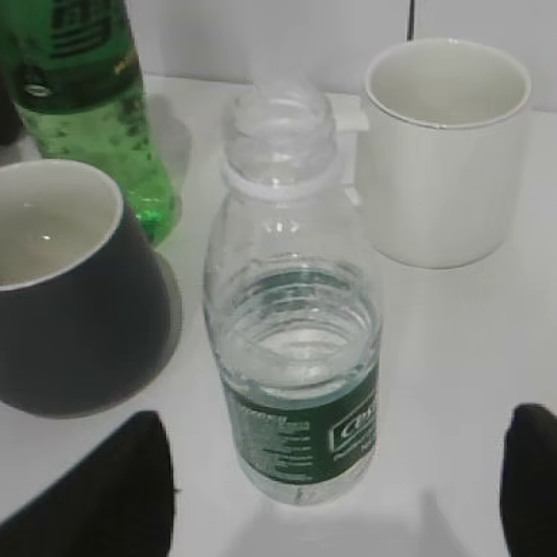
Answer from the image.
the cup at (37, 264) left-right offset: left by 5 inches
